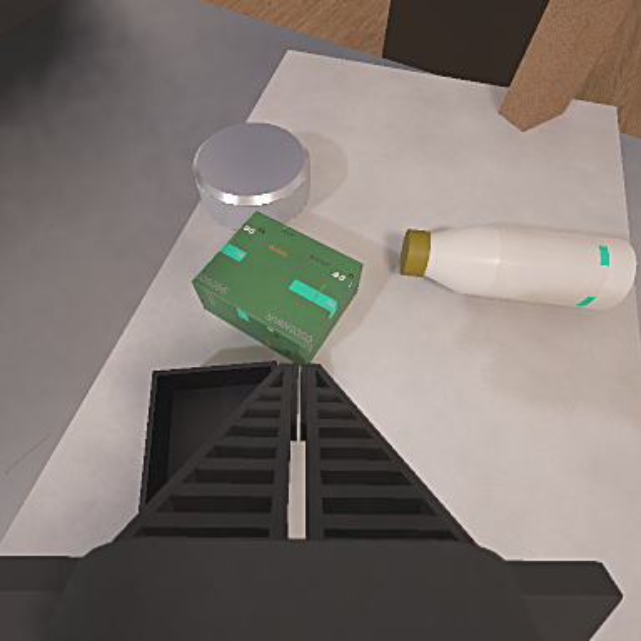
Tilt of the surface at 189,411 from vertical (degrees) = 90
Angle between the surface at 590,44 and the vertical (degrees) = 0
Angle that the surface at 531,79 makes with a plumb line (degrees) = 0
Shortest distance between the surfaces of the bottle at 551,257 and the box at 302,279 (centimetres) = 3
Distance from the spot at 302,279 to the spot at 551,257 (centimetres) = 15
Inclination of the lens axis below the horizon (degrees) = 62
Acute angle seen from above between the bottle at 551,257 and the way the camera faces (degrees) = 86
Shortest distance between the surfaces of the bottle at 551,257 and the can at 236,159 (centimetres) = 8
